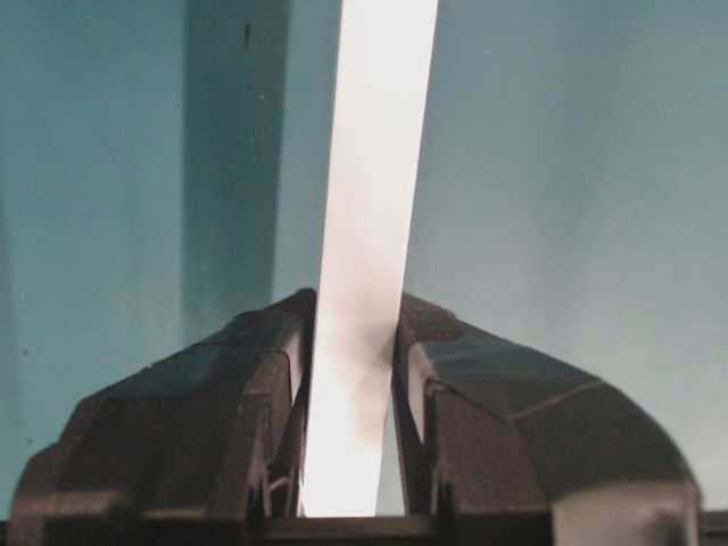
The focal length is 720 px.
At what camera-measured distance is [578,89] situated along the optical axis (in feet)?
0.766

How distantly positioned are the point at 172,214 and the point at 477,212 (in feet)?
0.339

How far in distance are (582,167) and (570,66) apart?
34 millimetres

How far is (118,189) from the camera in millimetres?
240

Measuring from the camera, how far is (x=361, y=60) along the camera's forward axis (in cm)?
11.8

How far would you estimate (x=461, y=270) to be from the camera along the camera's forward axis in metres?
0.253

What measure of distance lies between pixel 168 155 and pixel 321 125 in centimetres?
5.1

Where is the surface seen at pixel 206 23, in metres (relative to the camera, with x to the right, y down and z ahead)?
(-0.045, -0.076, 0.223)

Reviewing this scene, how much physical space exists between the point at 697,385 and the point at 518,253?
0.277 ft

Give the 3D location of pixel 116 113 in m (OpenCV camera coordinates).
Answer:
(-0.075, -0.050, 0.232)

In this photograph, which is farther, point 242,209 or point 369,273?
point 242,209

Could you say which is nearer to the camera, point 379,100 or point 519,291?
point 379,100

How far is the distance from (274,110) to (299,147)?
1.4 cm

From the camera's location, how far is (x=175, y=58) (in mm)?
227

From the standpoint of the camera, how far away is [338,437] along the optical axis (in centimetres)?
13.9

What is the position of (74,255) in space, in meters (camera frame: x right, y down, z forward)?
(-0.094, -0.004, 0.246)

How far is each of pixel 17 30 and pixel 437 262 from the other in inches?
6.05

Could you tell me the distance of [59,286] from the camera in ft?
0.819

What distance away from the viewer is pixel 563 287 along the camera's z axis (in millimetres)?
253

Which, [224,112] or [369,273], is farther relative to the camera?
[224,112]

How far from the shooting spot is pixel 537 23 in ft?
0.748
